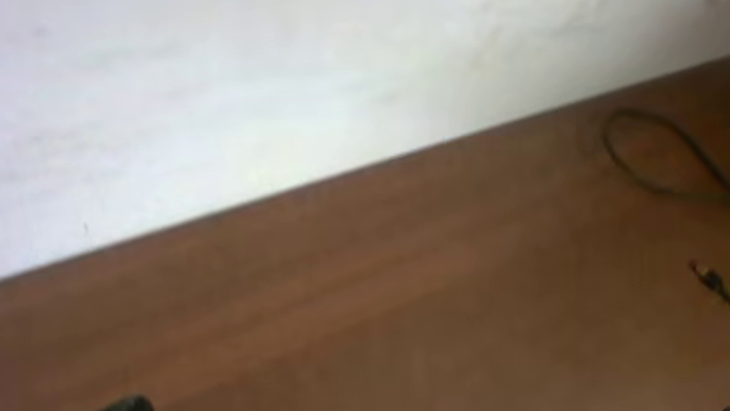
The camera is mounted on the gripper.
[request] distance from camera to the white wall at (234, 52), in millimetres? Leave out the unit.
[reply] 410
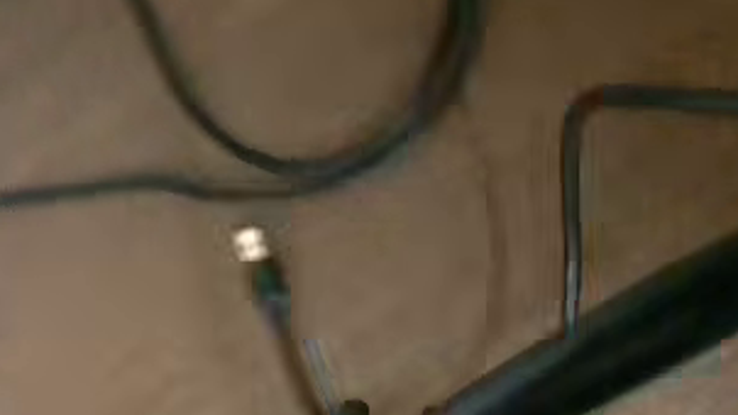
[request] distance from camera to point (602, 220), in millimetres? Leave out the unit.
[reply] 308
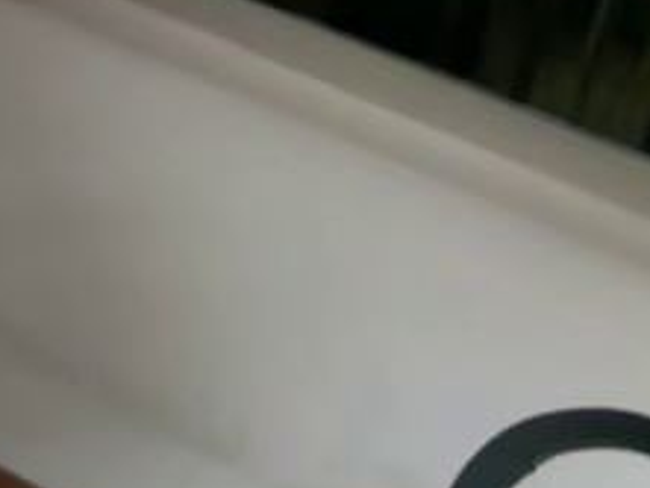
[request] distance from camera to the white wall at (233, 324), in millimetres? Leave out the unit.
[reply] 563
